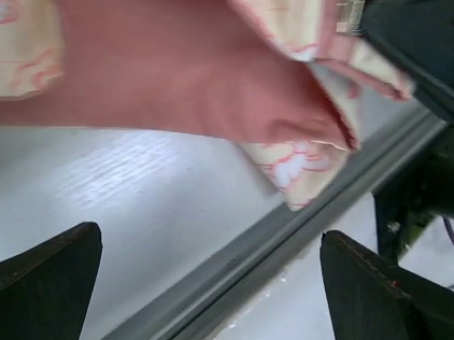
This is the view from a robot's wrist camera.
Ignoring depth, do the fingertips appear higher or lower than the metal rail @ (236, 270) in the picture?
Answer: Higher
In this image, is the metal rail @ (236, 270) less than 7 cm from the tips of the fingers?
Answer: No
